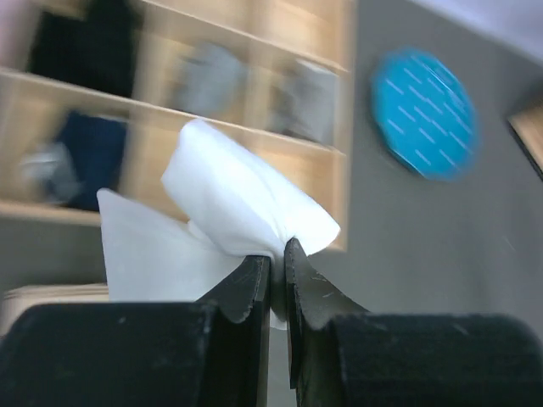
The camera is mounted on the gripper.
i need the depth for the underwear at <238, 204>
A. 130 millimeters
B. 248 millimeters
A.
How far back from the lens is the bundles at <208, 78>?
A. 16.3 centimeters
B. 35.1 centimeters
B.
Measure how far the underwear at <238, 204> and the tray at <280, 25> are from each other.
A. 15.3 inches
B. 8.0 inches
A.
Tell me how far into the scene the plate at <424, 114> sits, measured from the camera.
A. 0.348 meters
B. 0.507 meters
B.
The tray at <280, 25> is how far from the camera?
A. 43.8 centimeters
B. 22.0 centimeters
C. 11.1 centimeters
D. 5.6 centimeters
A.
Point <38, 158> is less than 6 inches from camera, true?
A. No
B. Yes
A.
